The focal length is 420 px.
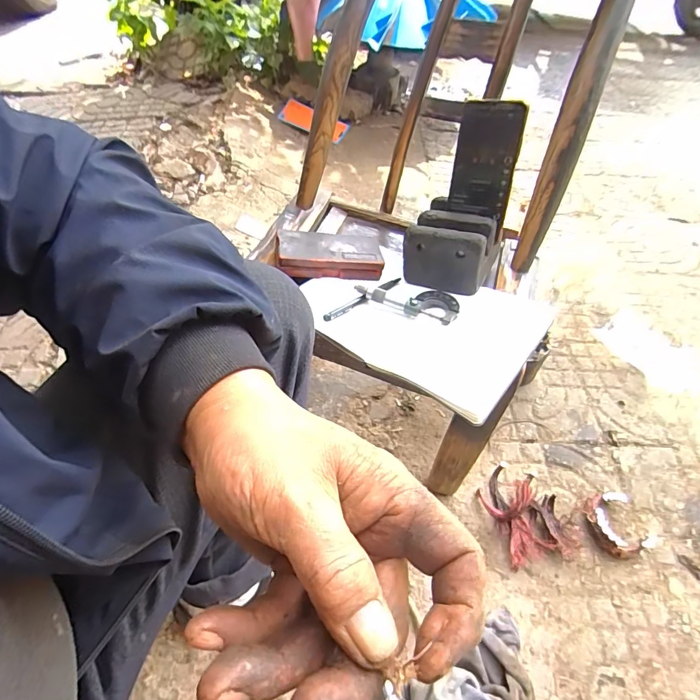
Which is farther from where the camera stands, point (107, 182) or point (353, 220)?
point (353, 220)

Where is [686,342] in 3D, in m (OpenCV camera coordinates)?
(0.783, -0.017, 0.967)

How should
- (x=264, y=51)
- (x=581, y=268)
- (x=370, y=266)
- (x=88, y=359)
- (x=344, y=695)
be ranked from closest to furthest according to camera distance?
(x=344, y=695)
(x=88, y=359)
(x=370, y=266)
(x=581, y=268)
(x=264, y=51)

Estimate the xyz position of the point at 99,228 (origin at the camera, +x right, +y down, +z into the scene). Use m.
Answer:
(-0.147, -0.072, 0.244)

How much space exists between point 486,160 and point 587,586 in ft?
2.122

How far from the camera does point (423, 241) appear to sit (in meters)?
0.526

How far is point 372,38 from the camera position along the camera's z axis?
1.270m

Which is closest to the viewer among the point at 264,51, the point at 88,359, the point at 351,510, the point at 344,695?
the point at 344,695

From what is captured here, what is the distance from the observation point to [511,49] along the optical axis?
1.756 ft

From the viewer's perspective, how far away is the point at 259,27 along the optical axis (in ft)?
4.572

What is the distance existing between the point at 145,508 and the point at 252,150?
123.4 centimetres

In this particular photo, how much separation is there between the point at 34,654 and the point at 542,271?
1.148m

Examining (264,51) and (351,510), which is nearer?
(351,510)

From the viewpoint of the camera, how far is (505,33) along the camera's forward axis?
530mm

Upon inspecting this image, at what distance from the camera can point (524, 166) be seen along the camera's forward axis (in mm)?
1404

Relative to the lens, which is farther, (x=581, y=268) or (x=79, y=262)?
(x=581, y=268)

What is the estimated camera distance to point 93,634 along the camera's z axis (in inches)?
11.00

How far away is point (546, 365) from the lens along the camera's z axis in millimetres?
898

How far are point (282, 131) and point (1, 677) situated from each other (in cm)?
148.3

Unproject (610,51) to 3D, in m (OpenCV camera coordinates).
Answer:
(0.305, -0.349, 0.486)

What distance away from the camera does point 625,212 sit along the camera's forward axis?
49.89 inches

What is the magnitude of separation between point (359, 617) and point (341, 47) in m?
0.623

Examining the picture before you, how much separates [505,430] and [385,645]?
0.713 meters
